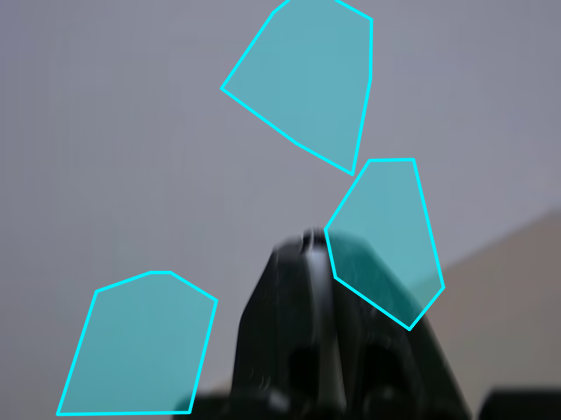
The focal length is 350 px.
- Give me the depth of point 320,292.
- Close to 8.5 centimeters.
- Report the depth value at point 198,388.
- 68.7 centimeters, roughly.
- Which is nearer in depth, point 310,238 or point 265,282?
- Point 265,282 is nearer.
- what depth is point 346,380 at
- 7.1 centimeters, roughly.
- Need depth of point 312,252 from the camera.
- Close to 8.9 centimeters.
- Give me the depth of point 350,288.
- Estimated at 7.0 centimeters.
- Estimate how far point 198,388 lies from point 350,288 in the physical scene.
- ~72.6 centimeters
